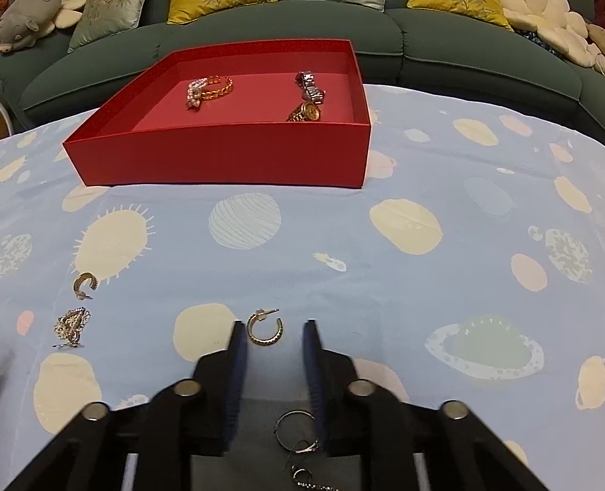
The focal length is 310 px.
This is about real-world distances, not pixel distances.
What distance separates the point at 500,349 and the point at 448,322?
3.4 centimetres

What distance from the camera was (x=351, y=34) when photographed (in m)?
0.684

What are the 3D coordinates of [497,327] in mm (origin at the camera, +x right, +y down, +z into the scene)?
(107, 43, 140)

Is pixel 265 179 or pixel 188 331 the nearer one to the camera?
pixel 188 331

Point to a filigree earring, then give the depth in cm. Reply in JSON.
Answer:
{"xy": [70, 324], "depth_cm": 14.4}

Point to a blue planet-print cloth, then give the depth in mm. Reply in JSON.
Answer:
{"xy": [476, 233], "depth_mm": 181}

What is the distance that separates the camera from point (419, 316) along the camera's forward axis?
0.148m

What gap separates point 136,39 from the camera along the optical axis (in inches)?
30.32

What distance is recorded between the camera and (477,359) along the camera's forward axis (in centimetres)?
13.0

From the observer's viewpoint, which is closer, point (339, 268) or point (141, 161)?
point (339, 268)

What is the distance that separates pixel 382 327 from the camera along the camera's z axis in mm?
145

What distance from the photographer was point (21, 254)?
0.180 metres

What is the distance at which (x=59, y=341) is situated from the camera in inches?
5.35

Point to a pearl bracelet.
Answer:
(208, 87)

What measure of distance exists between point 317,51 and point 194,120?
180 mm

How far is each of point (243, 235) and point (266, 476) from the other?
0.133 meters

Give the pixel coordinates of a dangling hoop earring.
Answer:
(309, 470)

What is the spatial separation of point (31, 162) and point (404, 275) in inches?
17.35

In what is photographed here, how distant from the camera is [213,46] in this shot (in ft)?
1.092

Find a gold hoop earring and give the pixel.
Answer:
(264, 326)

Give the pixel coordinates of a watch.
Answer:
(307,98)

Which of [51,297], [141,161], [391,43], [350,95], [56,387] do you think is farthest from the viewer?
[391,43]

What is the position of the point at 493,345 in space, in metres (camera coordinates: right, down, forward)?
(0.101, 0.051, 0.134)
